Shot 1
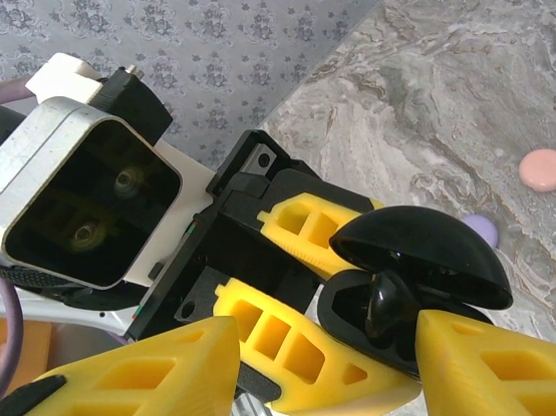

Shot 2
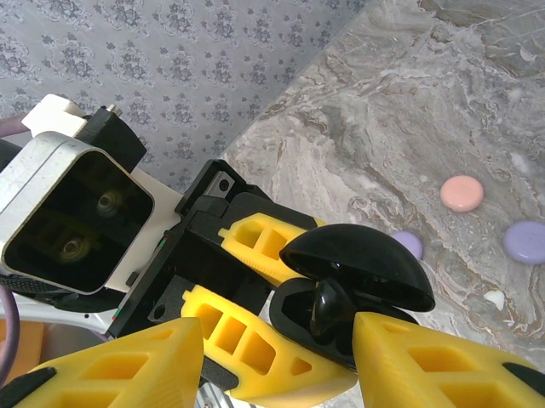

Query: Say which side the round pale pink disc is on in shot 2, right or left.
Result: right
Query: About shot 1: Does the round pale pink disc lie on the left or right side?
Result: right
